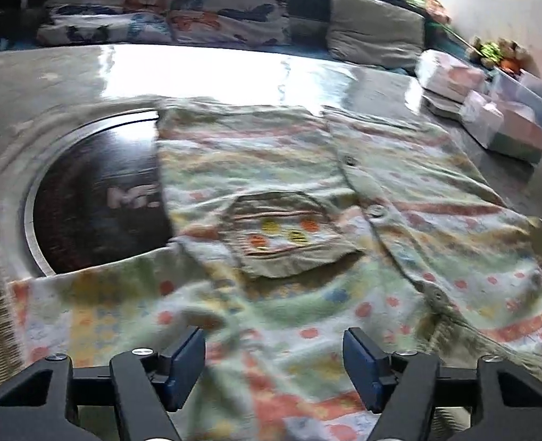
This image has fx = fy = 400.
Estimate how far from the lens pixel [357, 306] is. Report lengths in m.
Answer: 0.210 metres
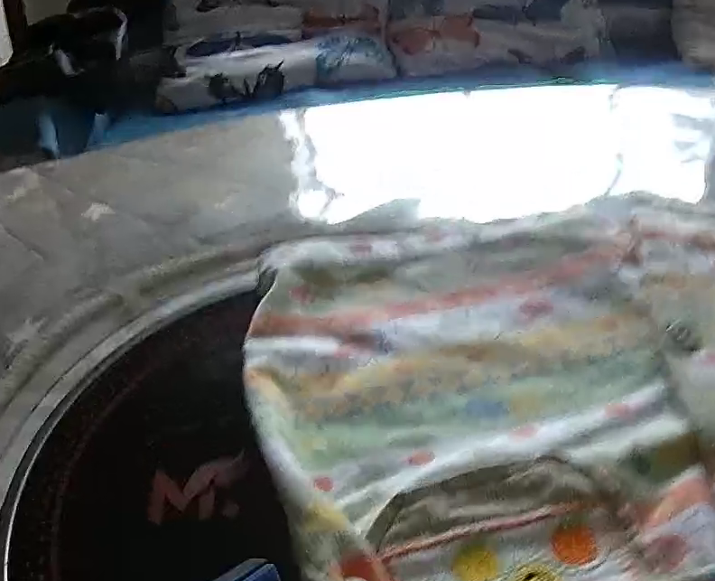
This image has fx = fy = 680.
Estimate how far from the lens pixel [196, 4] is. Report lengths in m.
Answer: 1.653 metres
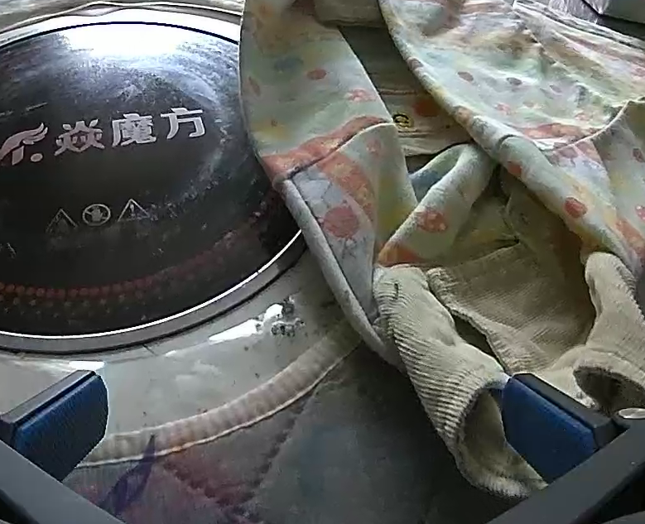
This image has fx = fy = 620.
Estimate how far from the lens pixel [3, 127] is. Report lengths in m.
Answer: 0.269 metres
